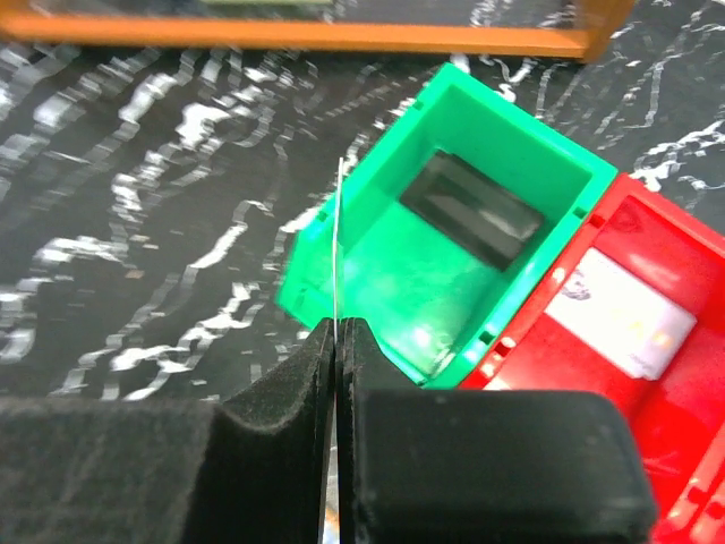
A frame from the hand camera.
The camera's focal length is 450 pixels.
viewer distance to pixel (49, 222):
350 millimetres.
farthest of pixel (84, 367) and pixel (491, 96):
Pixel (84, 367).
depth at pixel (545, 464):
31 millimetres.
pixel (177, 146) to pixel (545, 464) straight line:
383 millimetres.
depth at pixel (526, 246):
315 millimetres.
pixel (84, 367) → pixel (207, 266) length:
115 millimetres.
